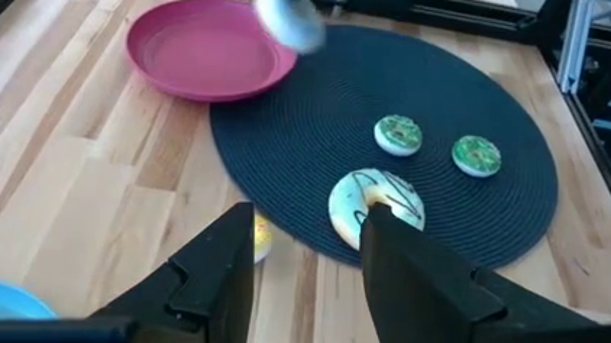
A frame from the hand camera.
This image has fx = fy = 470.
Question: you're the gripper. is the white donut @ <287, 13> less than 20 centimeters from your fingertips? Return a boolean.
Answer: False

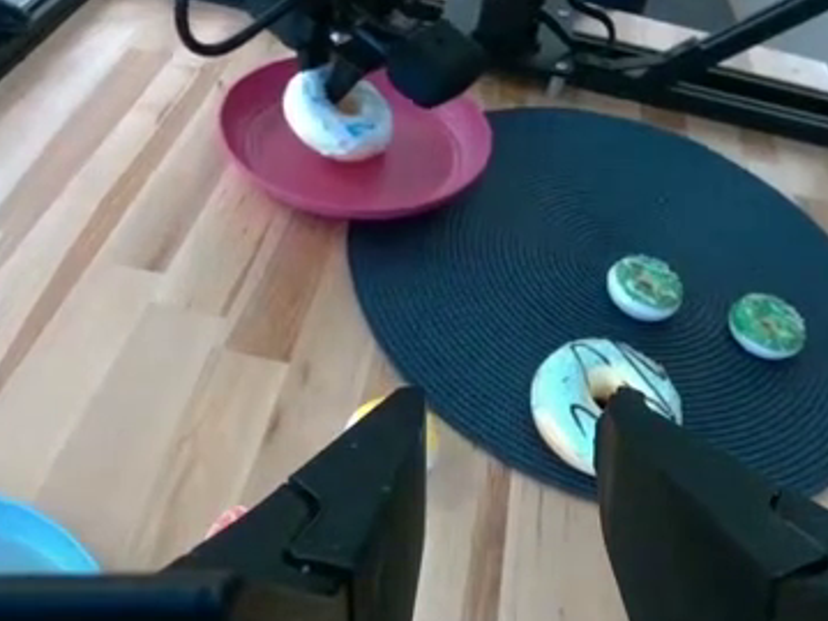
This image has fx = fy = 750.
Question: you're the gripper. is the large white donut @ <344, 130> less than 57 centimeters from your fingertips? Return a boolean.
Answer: True

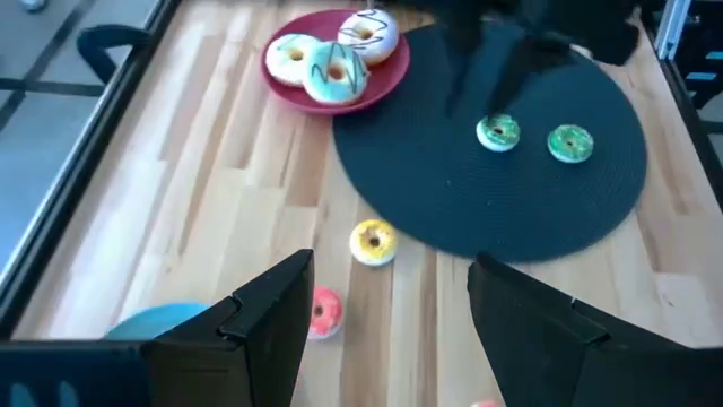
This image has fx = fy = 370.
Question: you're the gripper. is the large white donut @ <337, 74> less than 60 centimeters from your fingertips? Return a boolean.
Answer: True

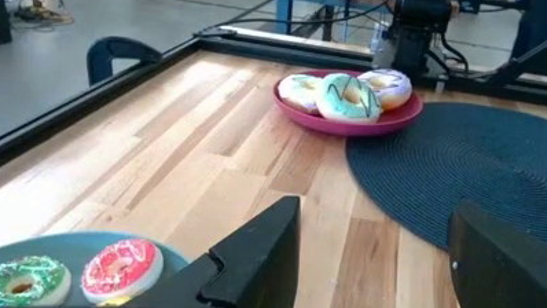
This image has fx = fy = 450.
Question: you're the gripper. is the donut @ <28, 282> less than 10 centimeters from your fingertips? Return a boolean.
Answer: False

